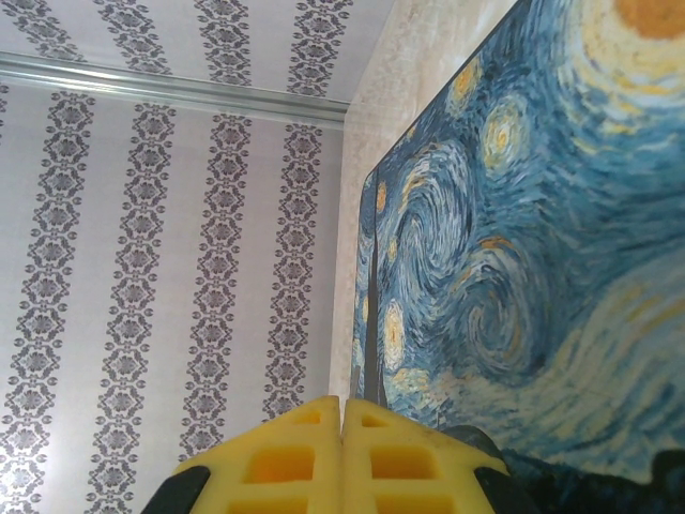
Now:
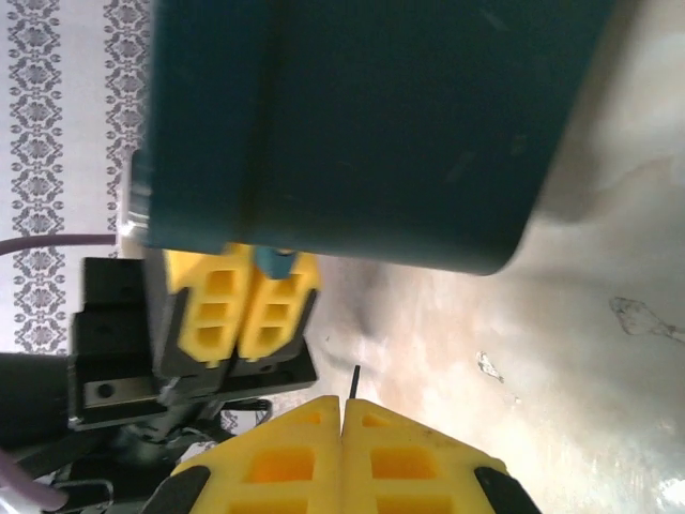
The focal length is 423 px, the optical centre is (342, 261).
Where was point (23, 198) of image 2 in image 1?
[119, 304]
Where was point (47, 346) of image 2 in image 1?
[121, 450]
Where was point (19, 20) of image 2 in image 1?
[139, 144]
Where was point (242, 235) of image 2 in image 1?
moved
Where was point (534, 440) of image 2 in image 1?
out of view
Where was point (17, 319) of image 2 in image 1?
[98, 421]
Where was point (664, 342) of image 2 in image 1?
out of view
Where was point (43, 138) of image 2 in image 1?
[143, 249]
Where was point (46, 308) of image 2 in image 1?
[125, 413]
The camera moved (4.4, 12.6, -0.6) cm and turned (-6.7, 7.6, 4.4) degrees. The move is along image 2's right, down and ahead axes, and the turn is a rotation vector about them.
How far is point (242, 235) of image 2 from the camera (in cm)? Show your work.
Same point in image 1: it moved, so can't triangulate
Depth ≈ 7.3 cm
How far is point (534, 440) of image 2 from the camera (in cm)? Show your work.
Same point in image 1: out of view, so can't triangulate
Depth ≈ 11.0 cm
